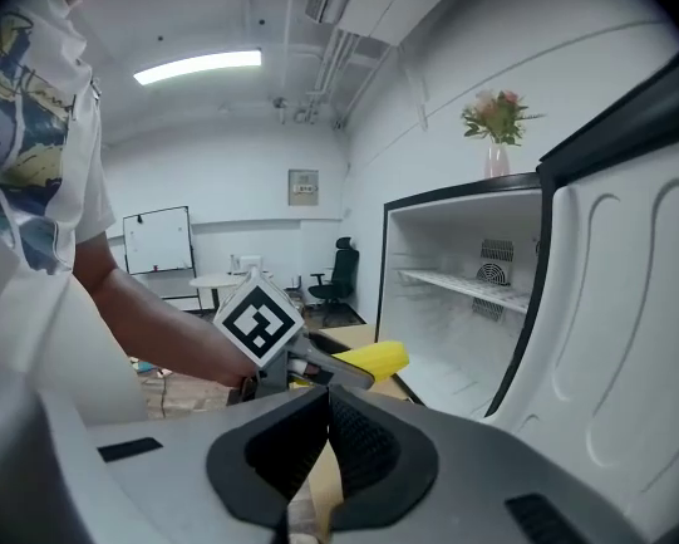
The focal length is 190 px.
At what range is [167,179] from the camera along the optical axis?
6.796 ft

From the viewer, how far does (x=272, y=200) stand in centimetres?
262.2

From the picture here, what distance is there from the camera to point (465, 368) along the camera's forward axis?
1.431 feet

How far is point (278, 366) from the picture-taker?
0.540ft

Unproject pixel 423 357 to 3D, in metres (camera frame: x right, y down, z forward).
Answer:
(0.255, 0.251, 0.510)

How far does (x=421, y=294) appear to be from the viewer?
54.7 cm

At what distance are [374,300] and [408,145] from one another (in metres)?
1.606

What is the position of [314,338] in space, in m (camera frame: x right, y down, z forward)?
(-0.034, 0.091, 0.247)

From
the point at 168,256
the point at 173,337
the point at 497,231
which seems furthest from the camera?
the point at 168,256

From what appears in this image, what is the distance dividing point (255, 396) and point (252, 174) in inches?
118.77

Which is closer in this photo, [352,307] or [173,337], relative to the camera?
[173,337]

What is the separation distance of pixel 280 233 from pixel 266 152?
123.4 centimetres

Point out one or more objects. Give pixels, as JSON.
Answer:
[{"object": "flower vase", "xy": [493, 127]}]

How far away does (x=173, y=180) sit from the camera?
2109 mm

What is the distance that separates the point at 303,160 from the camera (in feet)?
8.735

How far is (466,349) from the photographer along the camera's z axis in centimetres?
45.9

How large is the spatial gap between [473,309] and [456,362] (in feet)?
0.531

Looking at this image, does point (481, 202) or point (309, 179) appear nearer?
point (481, 202)
